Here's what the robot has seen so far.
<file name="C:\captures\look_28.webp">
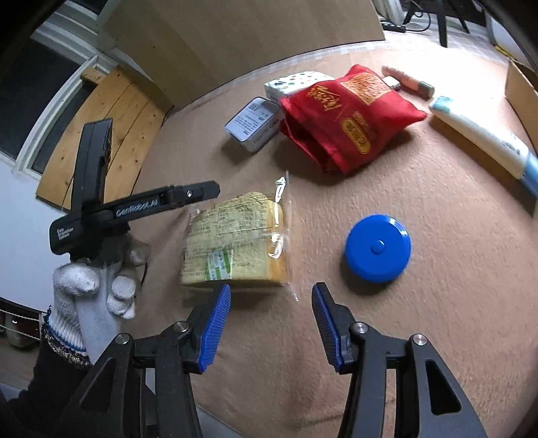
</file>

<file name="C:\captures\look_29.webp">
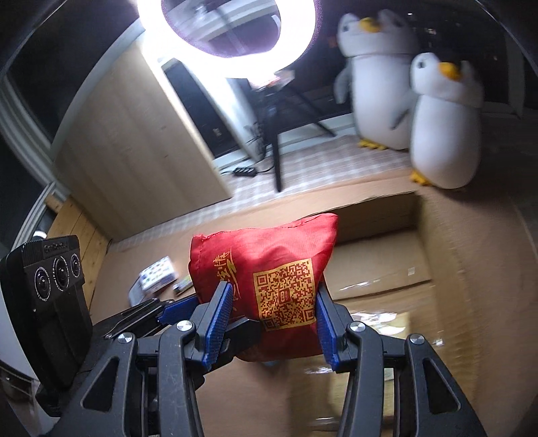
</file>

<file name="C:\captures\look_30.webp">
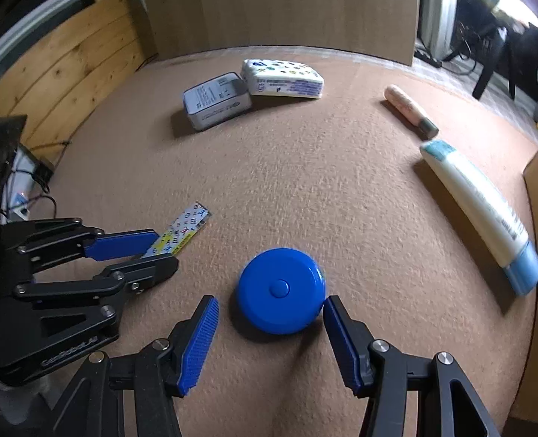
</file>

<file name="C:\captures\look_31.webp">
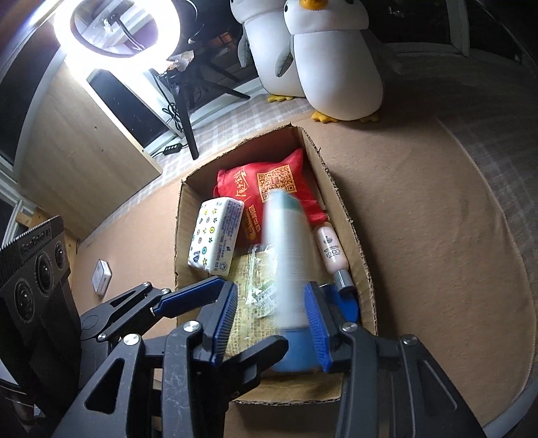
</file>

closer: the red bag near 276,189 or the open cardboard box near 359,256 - the open cardboard box
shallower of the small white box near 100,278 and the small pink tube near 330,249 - the small pink tube
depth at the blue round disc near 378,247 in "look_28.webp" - 13.2 cm
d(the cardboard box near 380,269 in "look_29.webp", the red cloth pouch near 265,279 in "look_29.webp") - 18.7 cm
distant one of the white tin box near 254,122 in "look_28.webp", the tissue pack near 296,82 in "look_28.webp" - the white tin box
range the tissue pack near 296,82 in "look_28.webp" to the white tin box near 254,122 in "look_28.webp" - 7.3 cm
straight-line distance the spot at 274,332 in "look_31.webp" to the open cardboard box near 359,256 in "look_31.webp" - 9.3 cm
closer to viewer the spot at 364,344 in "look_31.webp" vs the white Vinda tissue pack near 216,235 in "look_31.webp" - the spot at 364,344 in "look_31.webp"
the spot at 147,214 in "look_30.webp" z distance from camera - 18.6 cm
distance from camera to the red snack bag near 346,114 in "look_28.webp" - 14.5 cm
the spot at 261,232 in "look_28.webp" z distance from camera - 16.9 cm
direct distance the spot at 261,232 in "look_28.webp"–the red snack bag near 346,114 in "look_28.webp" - 12.5 cm
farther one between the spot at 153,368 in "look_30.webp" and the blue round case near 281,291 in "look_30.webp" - the blue round case near 281,291 in "look_30.webp"
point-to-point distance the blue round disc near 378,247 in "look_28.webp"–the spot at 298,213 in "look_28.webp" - 8.2 cm
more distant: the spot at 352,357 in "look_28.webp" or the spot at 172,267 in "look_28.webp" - the spot at 172,267 in "look_28.webp"
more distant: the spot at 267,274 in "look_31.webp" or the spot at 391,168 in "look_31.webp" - the spot at 391,168 in "look_31.webp"
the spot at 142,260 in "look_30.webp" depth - 12.5 cm
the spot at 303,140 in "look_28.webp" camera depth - 18.2 cm
